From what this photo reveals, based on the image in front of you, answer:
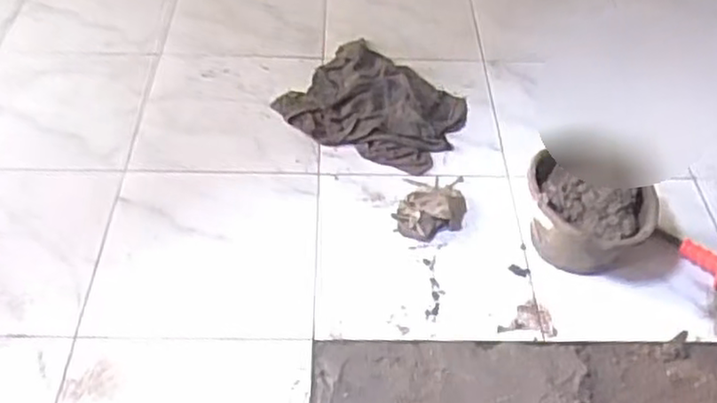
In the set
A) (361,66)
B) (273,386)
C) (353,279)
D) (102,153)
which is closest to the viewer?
(273,386)

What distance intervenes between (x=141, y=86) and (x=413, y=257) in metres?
0.80

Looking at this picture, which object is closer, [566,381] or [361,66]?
[566,381]

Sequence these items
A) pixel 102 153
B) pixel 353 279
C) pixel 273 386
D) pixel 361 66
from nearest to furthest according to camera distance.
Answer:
pixel 273 386 → pixel 353 279 → pixel 102 153 → pixel 361 66

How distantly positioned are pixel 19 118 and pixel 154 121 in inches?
12.19

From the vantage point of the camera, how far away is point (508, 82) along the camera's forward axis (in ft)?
5.92

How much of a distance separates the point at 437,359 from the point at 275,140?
0.62m

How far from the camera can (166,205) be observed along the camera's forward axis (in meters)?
1.40

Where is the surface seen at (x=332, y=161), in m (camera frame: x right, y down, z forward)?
(-0.057, -0.087, 1.520)

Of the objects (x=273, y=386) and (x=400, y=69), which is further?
(x=400, y=69)

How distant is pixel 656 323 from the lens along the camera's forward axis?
125.7 cm

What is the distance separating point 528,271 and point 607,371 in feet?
0.75

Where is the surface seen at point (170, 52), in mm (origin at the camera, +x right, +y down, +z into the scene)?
(-482, -382, 1806)

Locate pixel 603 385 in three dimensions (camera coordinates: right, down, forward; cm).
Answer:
(41.3, 31.0, 118.5)

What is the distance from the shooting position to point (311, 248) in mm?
1338

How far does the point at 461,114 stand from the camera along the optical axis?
163.8 centimetres

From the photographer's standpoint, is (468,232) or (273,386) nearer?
(273,386)

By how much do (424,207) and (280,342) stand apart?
384 mm

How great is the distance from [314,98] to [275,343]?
2.142 feet

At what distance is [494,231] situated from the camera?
4.565 ft

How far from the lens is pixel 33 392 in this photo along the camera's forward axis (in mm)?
1130

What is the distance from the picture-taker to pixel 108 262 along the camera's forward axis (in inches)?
49.93

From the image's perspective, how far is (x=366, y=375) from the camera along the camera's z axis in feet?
3.85
